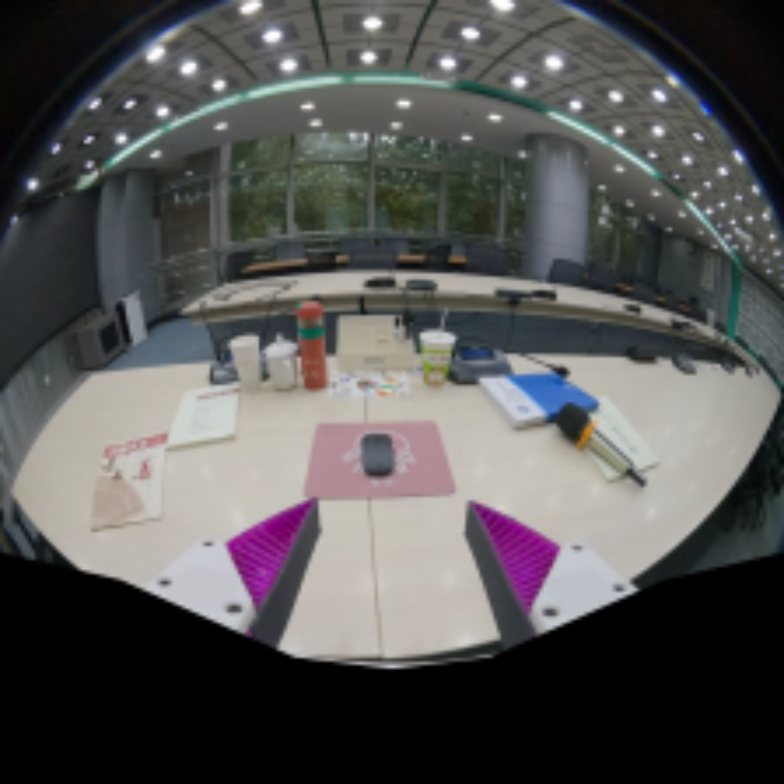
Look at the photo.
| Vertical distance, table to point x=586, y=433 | 4.7 cm |
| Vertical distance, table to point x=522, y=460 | 0.0 cm |
